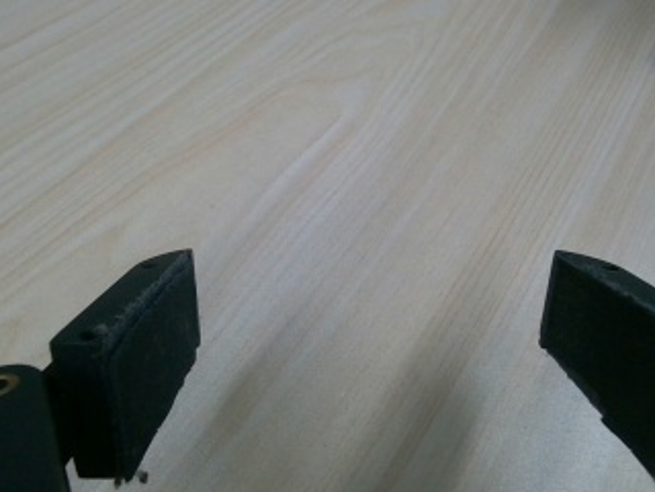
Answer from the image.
Q: Find the distance between the spot at pixel [371, 68] and the camera. Use inches. Roughly is fine.
A: 7 inches
Q: How much is the distance from the spot at pixel [381, 220] to the spot at pixel [625, 154] (inches)? Roughly is fine.
A: 4 inches
Q: Measure how far the spot at pixel [617, 292] and the spot at pixel [441, 152] are from each other. Use inches. Roughly is fine.
A: 4 inches
Q: Let me check the distance from the spot at pixel [596, 197] to the spot at pixel [371, 68]. Use inches. Roughly is fine.
A: 4 inches
Q: With the spot at pixel [617, 292] as zero, what's the depth of the spot at pixel [596, 197] (inches)? Roughly is fine.
A: 3 inches
Q: For this image, determine the depth of the spot at pixel [625, 154]. Use inches. Roughly is fine.
A: 7 inches
Q: Work out how far the spot at pixel [441, 152] is from the camera's viewpoint. Use inches. Roughly is fine.
A: 6 inches
Q: The spot at pixel [381, 220] — depth (inches)? Roughly is fine.
A: 6 inches
